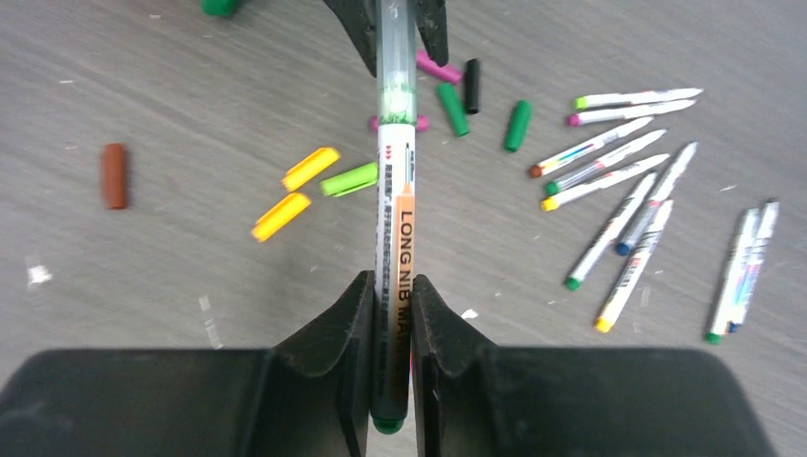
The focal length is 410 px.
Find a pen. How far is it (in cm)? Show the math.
Pixel: (382, 399)
Endpoints: (378, 216), (413, 217)
Span in pixels = sqrt((413 - 378)^2 + (217 - 216)^2) = 35 px
True span ≈ 1.0 cm
Depth = focal length * true span / span in pixels = 410 * 1.0 / 35 = 11.7 cm
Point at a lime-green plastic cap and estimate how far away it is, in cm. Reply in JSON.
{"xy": [360, 178], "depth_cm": 29.2}
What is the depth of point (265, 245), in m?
0.28
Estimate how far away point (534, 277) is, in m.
0.32
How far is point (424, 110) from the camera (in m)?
0.32
